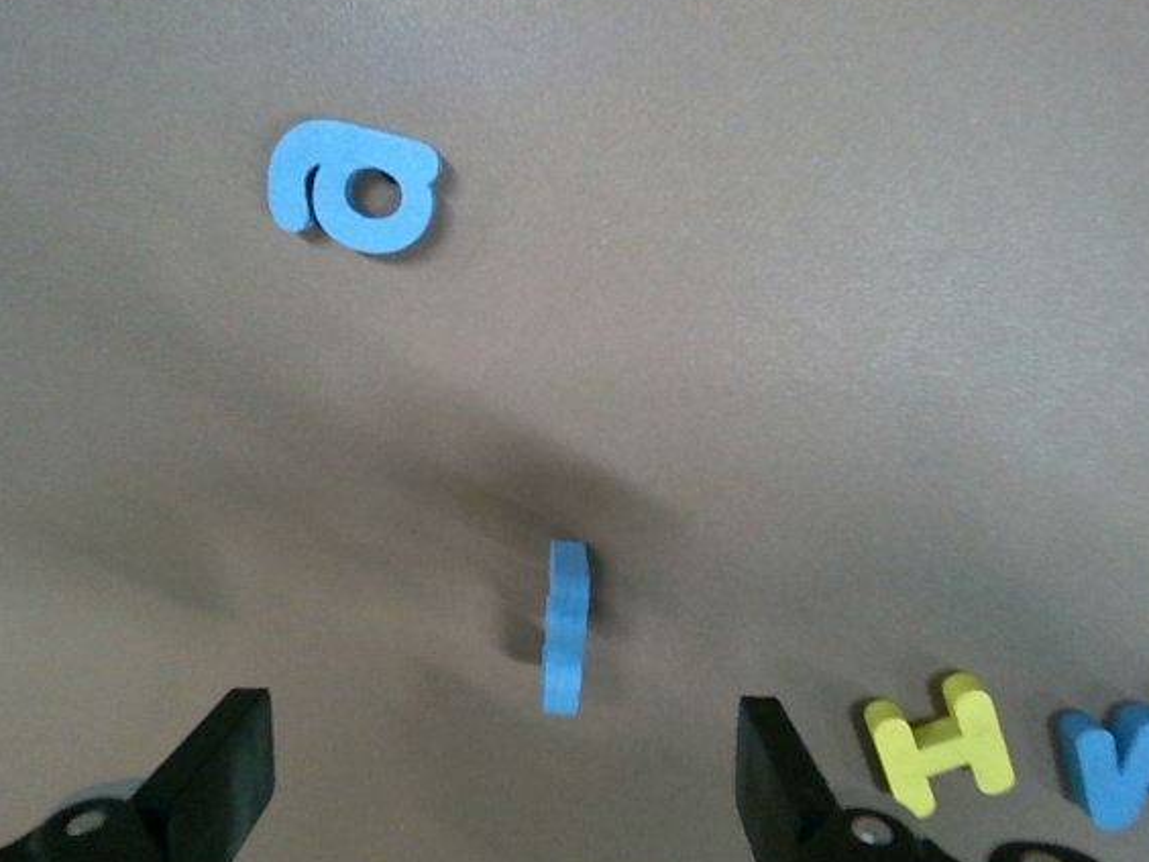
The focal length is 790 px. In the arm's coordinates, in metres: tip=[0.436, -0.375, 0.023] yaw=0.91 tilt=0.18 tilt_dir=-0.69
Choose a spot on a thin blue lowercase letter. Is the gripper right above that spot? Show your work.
Thin blue lowercase letter: at (569, 628)
Going straight down, the gripper lands at: (515, 651)
Gap right in the picture ≈ 0.014 m
Gap up in the picture ≈ 0.018 m
Picture right, in the arm's axes = (cos(yaw), sin(yaw)) = (cos(0.91), sin(0.91)) = (0.614, 0.790)
Picture up, in the arm's axes = (-sin(yaw), cos(yaw)) = (-0.790, 0.614)
Move = gap right * picture right + gap up * picture up = 0.014 * (0.614, 0.790) + 0.018 * (-0.790, 0.614) = (-0.006, 0.022) m
New position = tip + move = (0.436, -0.375) + (-0.006, 0.022) = (0.430, -0.353) m
Distance to move = sqrt((-0.006)^2 + 0.022^2) = 0.023 m
Lined up (within 0.02 m)? 0.023 >= 0.02, so no
